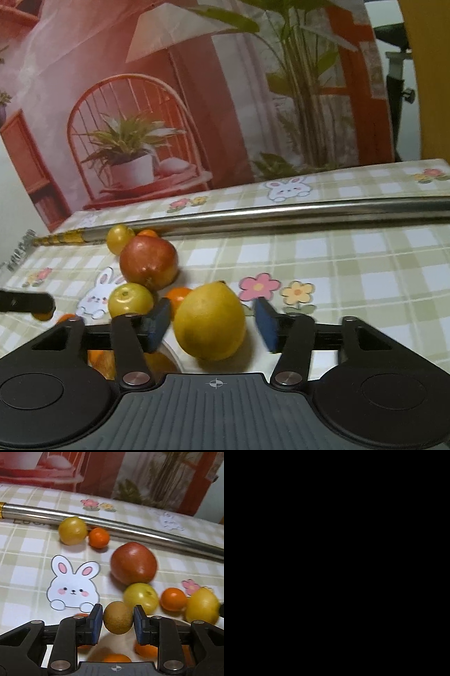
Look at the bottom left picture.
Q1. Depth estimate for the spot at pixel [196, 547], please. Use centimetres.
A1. 38.2 cm

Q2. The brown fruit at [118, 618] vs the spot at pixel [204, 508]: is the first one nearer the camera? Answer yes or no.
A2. Yes

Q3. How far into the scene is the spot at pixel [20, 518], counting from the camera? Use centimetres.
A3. 31.1 cm

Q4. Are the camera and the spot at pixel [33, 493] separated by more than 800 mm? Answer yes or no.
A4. No

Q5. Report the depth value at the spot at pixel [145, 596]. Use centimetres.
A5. 23.3 cm

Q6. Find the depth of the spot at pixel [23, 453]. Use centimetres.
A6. 48.3 cm

